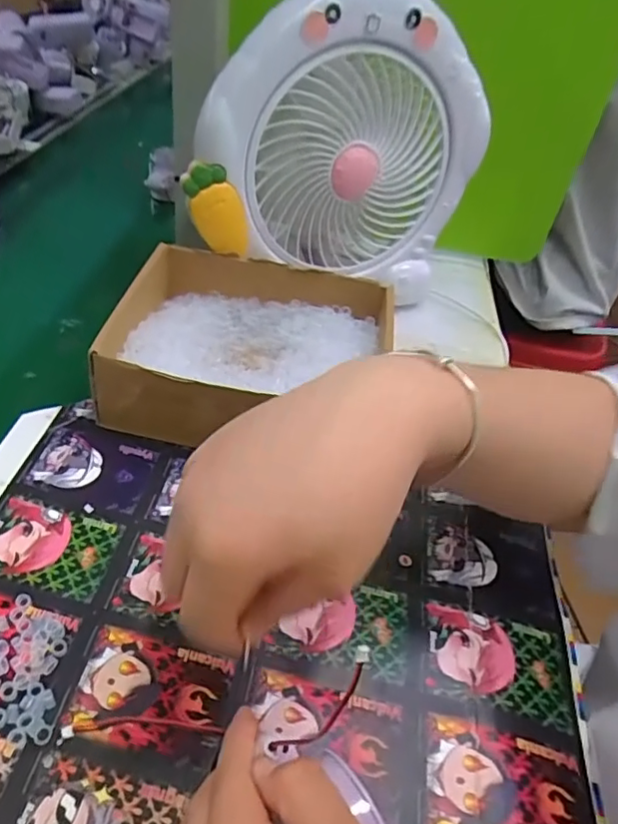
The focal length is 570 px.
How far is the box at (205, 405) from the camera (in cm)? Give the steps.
Endpoints: (120, 298), (391, 348)
Physical span ≈ 22.3 cm
Span in the image = sqrt((391 - 120)^2 + (348 - 298)^2) = 276 px
Distance from the camera = focal length * physical span / span in the image = 570 * 22.3 / 276 = 46.1 cm
